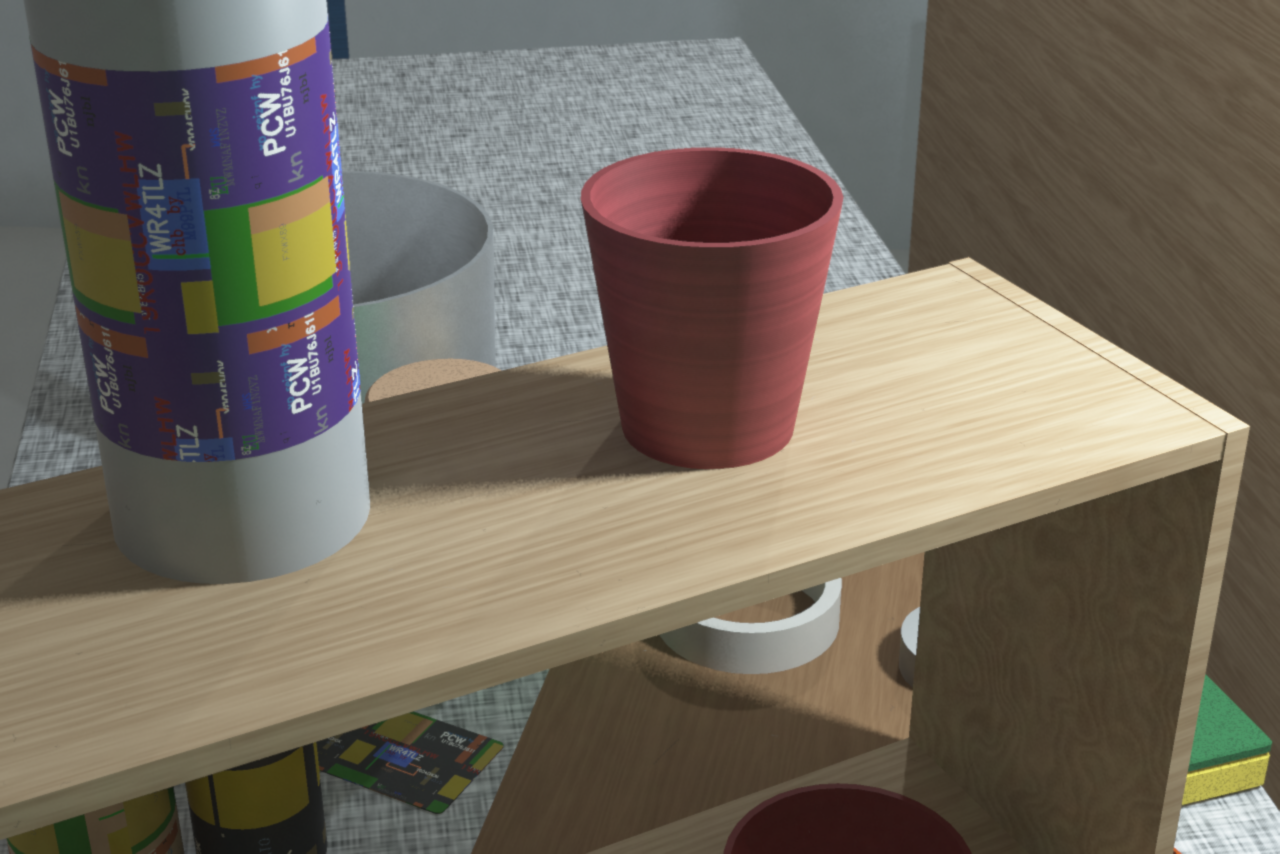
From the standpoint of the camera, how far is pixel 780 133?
1.523 m

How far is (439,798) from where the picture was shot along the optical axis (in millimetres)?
806

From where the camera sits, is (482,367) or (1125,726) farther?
(482,367)

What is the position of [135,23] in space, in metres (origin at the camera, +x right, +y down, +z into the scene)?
(-0.121, -0.097, 0.446)

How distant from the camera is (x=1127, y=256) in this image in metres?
1.360

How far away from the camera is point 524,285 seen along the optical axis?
4.157ft

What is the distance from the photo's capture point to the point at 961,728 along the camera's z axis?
30.92 inches

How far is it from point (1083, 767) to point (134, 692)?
15.14 inches

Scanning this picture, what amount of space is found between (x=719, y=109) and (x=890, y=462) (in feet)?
3.379

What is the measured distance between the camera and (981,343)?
655 millimetres

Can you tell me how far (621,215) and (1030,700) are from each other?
27.8 centimetres

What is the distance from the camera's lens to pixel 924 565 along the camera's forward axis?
782mm

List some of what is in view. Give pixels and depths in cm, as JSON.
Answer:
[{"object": "card", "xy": [409, 759], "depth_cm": 82.9}]

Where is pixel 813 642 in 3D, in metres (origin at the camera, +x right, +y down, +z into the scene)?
(0.083, 0.103, 0.888)

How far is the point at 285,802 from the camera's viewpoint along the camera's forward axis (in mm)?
732

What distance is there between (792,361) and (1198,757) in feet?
1.095

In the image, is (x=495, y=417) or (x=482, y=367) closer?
(x=495, y=417)

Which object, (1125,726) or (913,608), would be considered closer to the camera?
(1125,726)
